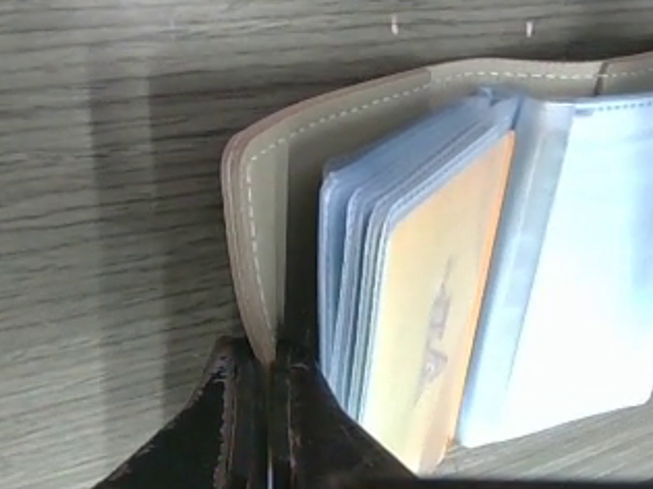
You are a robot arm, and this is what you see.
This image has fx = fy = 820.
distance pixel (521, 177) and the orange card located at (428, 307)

3.7cm

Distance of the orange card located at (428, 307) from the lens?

14.8cm

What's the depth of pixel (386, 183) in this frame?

13.4cm

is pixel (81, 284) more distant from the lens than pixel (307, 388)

yep

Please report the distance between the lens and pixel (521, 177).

16.6cm

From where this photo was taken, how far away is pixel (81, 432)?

16.3cm

